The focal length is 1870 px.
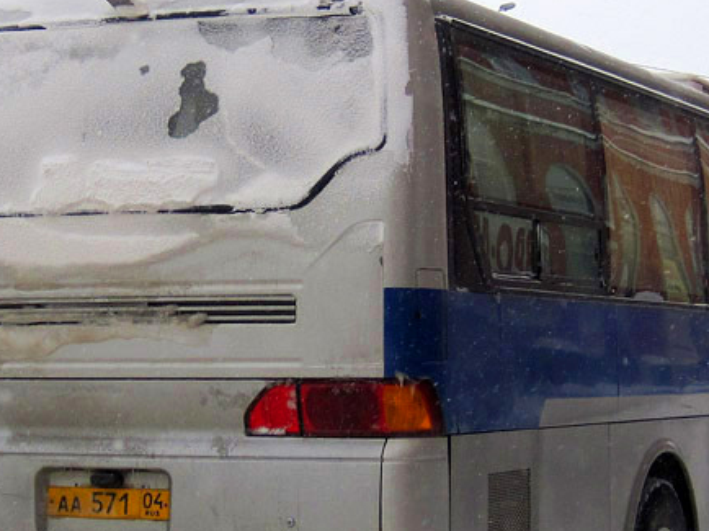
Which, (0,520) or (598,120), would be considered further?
(598,120)

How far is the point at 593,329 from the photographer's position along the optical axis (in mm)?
7405

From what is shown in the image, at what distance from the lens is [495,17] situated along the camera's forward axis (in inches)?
272

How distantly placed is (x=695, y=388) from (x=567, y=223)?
1666 mm

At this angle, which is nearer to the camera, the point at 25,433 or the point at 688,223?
the point at 25,433

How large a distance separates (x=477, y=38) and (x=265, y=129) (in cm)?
95

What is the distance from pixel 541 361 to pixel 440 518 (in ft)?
3.35

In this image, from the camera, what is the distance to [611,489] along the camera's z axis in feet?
24.5

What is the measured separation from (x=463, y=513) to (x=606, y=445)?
1.44m

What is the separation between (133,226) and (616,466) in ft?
7.77

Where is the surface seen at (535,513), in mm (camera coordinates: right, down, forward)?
(644, 885, 6725)

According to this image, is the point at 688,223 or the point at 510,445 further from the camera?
the point at 688,223

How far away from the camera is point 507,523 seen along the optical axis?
256 inches

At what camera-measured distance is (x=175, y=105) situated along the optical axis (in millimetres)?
6438

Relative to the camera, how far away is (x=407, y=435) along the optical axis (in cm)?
598

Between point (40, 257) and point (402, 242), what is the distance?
1.32m

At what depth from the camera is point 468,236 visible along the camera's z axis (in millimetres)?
6332

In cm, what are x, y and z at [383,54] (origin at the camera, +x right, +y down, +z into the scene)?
(10, -70, 620)

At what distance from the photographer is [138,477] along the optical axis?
6.26 metres

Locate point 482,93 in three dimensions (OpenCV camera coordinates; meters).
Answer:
(0.46, -0.61, 6.66)

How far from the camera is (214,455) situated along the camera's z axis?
20.1 ft
